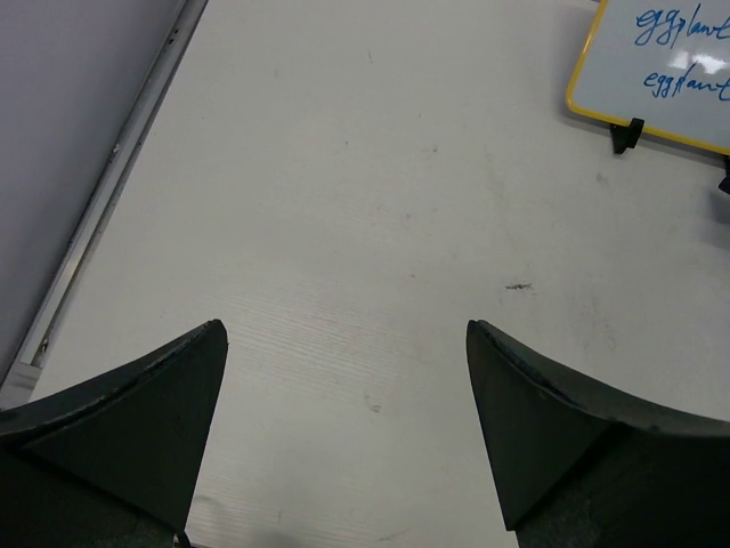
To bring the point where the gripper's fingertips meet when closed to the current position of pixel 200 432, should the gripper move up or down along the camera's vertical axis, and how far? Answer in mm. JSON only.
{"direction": "down", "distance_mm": 26}

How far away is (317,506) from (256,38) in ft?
1.58

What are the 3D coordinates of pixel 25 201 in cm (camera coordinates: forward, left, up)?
(38.0, 28.9, 6.6)

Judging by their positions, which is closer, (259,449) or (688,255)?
(259,449)

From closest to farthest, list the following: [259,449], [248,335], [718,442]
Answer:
[718,442]
[259,449]
[248,335]

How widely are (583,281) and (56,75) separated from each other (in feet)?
1.73

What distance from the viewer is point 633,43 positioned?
1.535 ft

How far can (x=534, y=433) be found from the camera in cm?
9.2

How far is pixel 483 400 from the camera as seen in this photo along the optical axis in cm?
13.4

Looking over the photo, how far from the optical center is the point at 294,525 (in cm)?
37.0

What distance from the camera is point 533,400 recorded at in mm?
93

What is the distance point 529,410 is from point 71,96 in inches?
18.44

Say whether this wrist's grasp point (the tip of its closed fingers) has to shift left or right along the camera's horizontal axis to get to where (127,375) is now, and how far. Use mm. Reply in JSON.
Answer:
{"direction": "left", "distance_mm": 46}

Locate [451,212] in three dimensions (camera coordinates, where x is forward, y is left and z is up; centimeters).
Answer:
(46.7, -9.2, 6.9)

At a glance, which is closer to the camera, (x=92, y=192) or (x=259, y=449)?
(x=259, y=449)

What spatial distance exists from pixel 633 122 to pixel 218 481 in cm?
54.8

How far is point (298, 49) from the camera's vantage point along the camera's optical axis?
1.639 feet

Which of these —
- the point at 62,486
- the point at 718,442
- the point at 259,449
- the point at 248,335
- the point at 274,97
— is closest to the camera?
the point at 718,442

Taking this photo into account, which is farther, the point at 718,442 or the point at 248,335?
the point at 248,335

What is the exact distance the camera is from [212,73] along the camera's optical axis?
0.48 metres

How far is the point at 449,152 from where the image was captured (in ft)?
1.60

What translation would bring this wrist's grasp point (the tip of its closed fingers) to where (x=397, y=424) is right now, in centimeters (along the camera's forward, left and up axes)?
(25.3, -3.6, -11.3)

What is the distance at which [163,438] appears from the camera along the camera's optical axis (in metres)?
0.10

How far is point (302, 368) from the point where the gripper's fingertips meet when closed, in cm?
26.9

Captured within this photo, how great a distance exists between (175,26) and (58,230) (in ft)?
0.85

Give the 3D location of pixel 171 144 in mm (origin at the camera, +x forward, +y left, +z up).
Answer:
(451, 194, 136)

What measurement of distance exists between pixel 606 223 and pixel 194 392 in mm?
488
